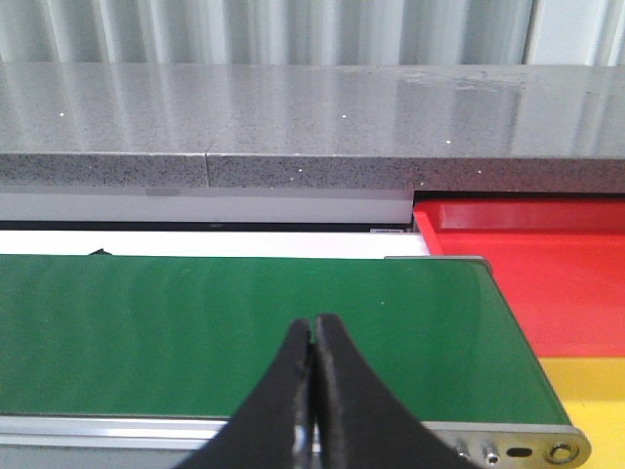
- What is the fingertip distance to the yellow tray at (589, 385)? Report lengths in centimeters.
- 28.9 centimetres
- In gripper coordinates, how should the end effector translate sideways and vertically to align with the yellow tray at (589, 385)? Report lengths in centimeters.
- 18.3 centimetres right and 14.5 centimetres down
